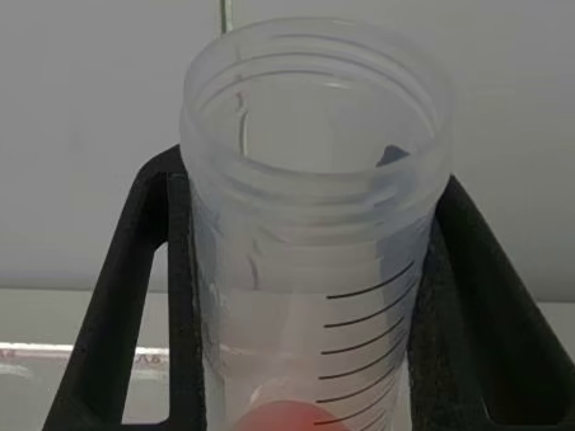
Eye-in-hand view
Estimate the distance between the camera and the point at (x=160, y=115). In inches, please. Answer in JSON.
=> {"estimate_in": 11.4}
Give me the depth of the point at (x=520, y=28). In inches, please. Answer in JSON.
=> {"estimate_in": 10.7}
Give the 3D distance separating the point at (x=570, y=146) and the point at (x=28, y=17). In inches, please. Answer in JSON.
=> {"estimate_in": 7.7}
depth of the point at (x=28, y=17)
In inches, please. Answer in JSON.
=> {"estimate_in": 10.5}
Distance of the point at (x=477, y=27) from the lens? In inches, please. Answer in JSON.
=> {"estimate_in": 10.7}
I'd like the distance from the camera to the point at (x=45, y=27). In inches, please. Answer in JSON.
=> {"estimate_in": 10.6}
What depth would a depth sensor at the camera report for the point at (x=8, y=31)? In inches, please. Answer in JSON.
=> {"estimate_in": 10.6}
